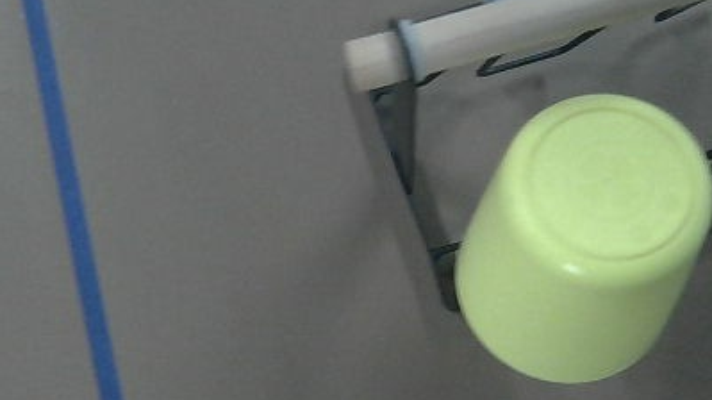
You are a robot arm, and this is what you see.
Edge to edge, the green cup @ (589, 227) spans 6 cm.
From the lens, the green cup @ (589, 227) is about 22 cm away.
